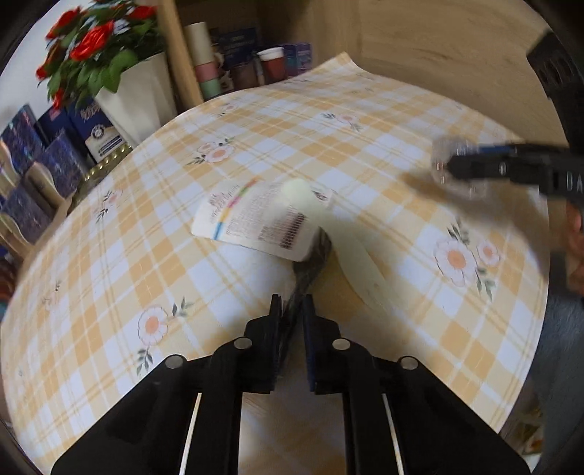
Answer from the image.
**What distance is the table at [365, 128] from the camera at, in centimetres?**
25 centimetres

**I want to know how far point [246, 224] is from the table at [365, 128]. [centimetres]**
21 centimetres

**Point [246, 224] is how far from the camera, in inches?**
6 inches

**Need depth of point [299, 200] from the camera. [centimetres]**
16 centimetres

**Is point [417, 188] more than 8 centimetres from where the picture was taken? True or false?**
true

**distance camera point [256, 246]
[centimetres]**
15 centimetres

